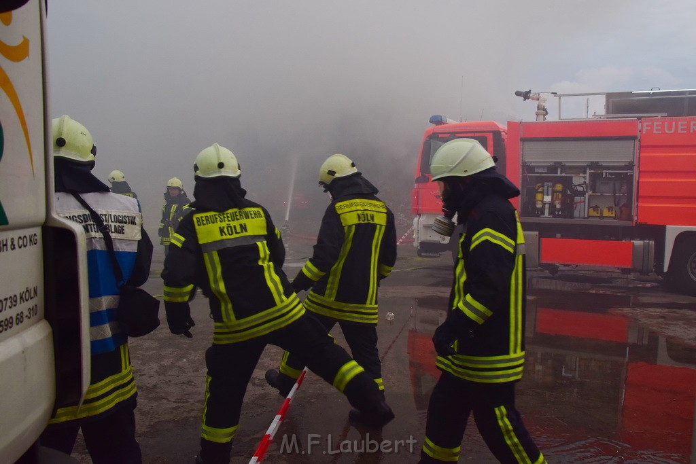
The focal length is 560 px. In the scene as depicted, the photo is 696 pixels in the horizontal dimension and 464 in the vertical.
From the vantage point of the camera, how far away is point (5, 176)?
1.35 m

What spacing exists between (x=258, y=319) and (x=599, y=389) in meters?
2.98

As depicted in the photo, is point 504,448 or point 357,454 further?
point 357,454

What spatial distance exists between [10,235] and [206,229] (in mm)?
1394

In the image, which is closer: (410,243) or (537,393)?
(537,393)

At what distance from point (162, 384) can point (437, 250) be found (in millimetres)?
6696

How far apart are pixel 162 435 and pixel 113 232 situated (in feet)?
5.54

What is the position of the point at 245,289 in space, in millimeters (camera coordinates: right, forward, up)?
(-510, 2811, -285)

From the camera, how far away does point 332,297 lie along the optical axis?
3797 millimetres

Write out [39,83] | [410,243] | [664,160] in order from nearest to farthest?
[39,83] < [664,160] < [410,243]

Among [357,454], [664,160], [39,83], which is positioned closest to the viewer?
[39,83]

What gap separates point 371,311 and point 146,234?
5.48 ft

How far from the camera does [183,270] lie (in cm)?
269

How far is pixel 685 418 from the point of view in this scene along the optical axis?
3.83 meters

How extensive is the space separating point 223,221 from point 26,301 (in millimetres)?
1387

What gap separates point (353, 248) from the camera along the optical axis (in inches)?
149

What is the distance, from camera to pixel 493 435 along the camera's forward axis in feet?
8.00

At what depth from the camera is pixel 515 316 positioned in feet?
8.20

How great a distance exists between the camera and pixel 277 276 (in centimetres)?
296

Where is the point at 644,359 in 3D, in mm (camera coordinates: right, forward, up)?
(2704, 5137, -1158)

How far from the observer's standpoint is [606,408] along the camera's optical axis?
3.99 m

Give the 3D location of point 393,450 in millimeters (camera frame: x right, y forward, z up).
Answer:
(268, 3338, -1292)
